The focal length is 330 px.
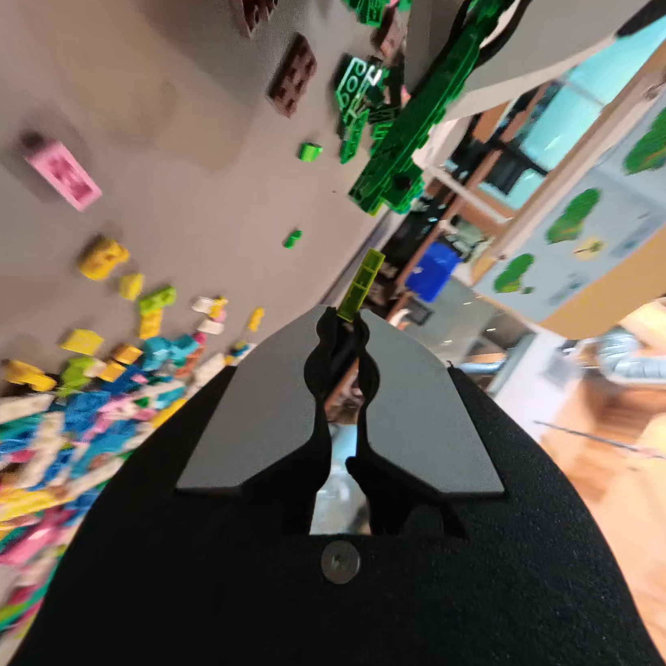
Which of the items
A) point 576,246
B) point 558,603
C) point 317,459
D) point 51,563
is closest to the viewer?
point 558,603

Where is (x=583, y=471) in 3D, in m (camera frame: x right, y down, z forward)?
(2.649, 1.470, 3.305)

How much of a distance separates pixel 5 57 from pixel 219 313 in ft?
0.467

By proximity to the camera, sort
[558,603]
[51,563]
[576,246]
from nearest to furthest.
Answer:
[558,603]
[51,563]
[576,246]

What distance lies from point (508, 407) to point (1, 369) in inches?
170.62

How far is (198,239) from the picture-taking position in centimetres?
14.9

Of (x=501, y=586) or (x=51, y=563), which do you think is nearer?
(x=501, y=586)

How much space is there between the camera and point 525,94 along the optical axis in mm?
1872

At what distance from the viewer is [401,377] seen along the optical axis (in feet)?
0.293

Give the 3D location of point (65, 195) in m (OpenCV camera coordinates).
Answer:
(-0.067, -0.034, 0.085)

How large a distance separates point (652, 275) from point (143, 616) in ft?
1.907

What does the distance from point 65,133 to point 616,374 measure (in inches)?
141.59

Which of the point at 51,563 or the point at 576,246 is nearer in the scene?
the point at 51,563

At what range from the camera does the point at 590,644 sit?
40 mm

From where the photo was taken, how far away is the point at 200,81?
104 mm

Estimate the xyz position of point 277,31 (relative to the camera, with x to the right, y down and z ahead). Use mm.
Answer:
(-19, -105, 116)

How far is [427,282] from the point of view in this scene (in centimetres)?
212.3

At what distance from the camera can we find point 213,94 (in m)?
0.110

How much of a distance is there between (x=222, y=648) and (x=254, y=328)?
242 mm

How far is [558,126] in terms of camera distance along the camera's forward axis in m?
3.923

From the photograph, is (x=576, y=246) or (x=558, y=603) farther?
(x=576, y=246)

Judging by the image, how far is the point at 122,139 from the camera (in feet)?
0.309

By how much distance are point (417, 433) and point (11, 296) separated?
117mm
